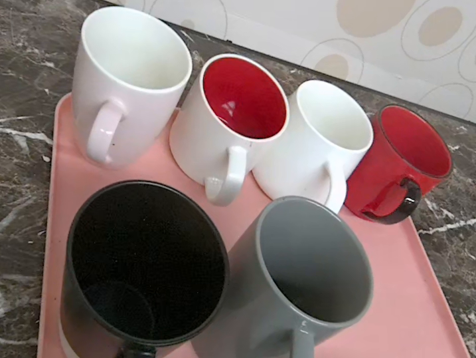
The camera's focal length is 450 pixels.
required jaw opening for the white-based mug at (135, 58) (inches) = 3
Euclidean the white-based mug at (135, 58)–the black mug at (143, 281) (inches) = 6
